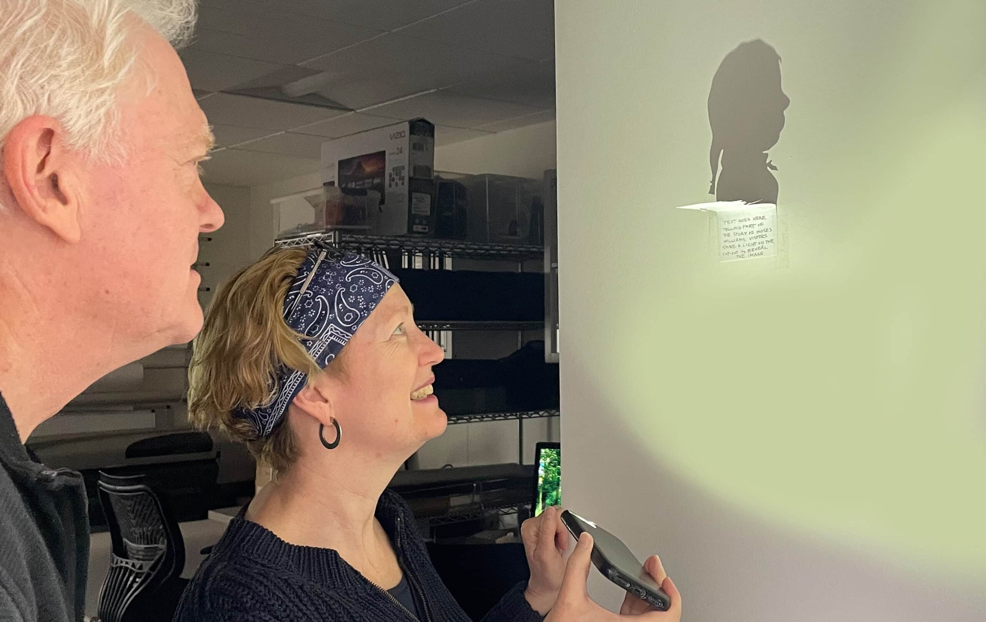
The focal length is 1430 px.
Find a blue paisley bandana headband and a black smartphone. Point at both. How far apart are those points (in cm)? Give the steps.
Blue paisley bandana headband: pixel (321, 318), depth ≈ 143.6 cm
Black smartphone: pixel (618, 562), depth ≈ 136.8 cm
Difference in the image plane ≈ 37.4 cm
Depth difference = 143.6 - 136.8 = 6.8 cm
Distance = √(difference in the image plane² + depth difference²) = √(37.4² + 6.8²) = 38.0 cm
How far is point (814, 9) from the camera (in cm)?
139.6
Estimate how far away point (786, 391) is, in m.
1.42
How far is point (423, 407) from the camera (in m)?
1.46
